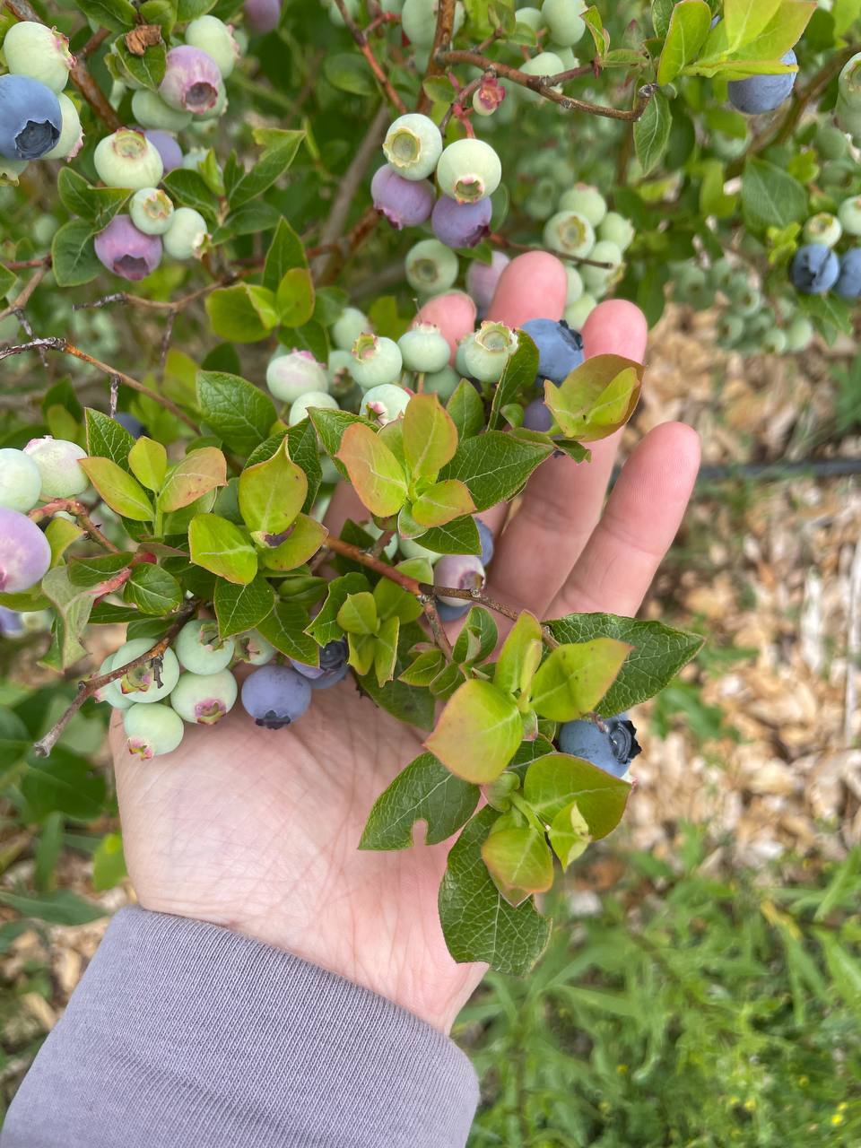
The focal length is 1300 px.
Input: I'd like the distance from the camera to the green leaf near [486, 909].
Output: roughly 0.268 meters
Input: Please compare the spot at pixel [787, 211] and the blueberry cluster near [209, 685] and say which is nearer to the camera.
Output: the blueberry cluster near [209, 685]
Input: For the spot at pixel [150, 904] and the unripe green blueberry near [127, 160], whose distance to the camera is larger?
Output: the spot at pixel [150, 904]
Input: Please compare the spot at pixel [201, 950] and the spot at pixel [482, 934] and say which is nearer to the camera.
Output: the spot at pixel [482, 934]
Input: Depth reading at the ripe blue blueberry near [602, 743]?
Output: roughly 0.270 meters
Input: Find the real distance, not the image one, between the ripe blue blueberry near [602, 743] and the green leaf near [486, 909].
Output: roughly 0.042 meters
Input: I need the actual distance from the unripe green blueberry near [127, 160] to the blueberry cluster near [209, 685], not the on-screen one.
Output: roughly 0.122 meters
